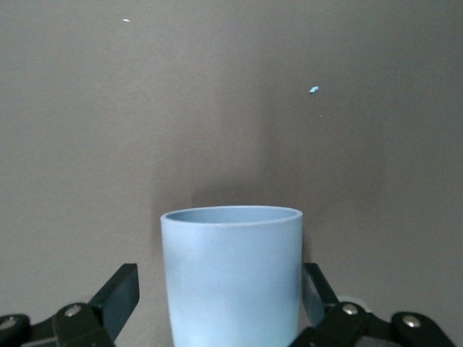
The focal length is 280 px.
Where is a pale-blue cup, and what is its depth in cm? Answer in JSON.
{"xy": [234, 256], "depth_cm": 12.3}
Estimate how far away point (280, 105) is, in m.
0.21
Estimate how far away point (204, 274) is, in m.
0.12
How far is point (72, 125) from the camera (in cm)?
20.2
